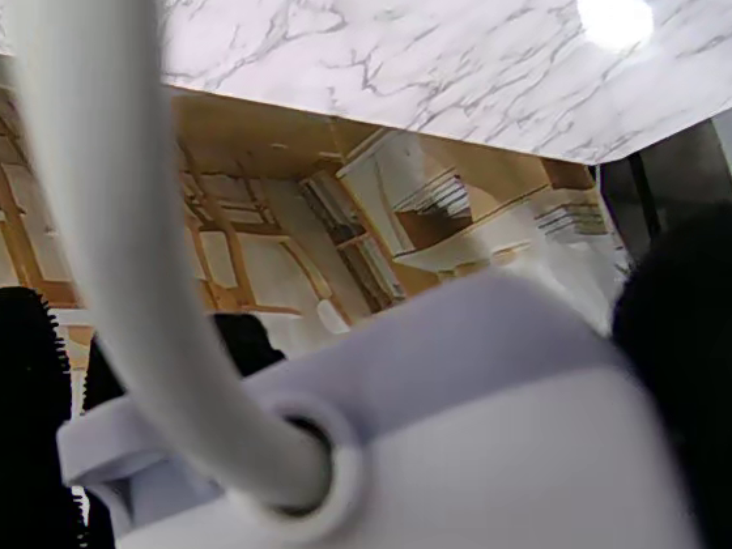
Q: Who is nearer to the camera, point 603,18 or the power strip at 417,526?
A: the power strip at 417,526
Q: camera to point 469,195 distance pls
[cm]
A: roughly 131.1 cm
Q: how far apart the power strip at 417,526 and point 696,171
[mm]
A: roughly 2737 mm
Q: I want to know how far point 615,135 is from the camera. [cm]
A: roughly 83.4 cm
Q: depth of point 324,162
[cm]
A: roughly 116.1 cm
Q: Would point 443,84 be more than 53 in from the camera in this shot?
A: no
